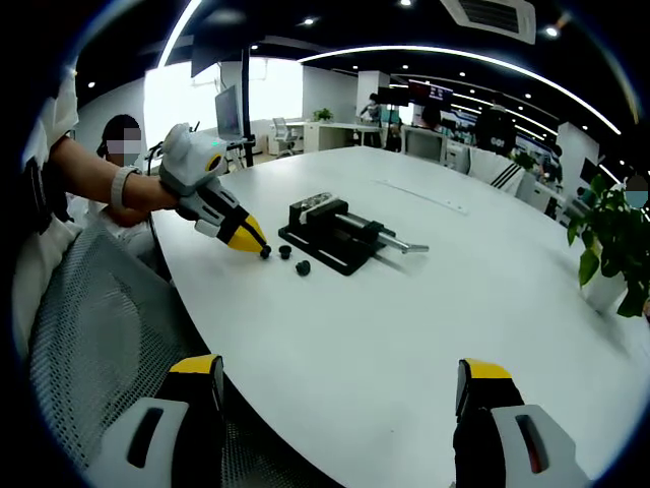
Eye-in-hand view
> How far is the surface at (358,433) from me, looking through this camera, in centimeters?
13.0 cm.
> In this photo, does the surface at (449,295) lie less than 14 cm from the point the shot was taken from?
No.
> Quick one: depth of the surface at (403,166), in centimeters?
81.5 cm.
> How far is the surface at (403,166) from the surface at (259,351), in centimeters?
86.9 cm.
